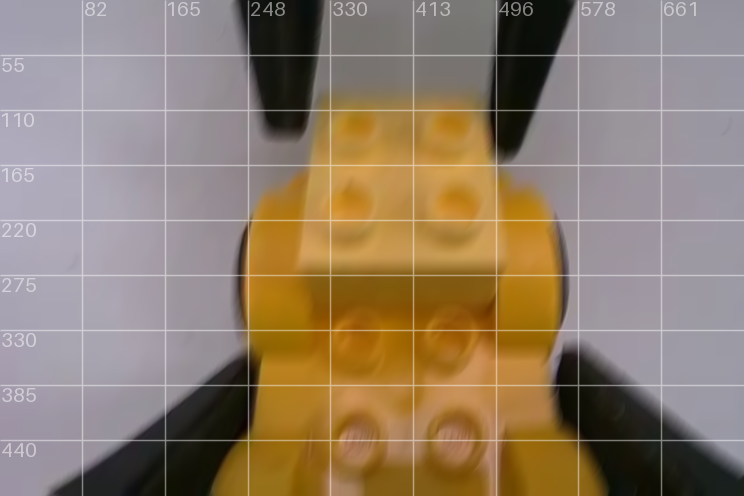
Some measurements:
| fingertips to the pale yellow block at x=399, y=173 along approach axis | 0.8 cm |
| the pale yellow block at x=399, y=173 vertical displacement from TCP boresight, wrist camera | up 4.0 cm |
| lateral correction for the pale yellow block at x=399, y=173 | left 0.2 cm |
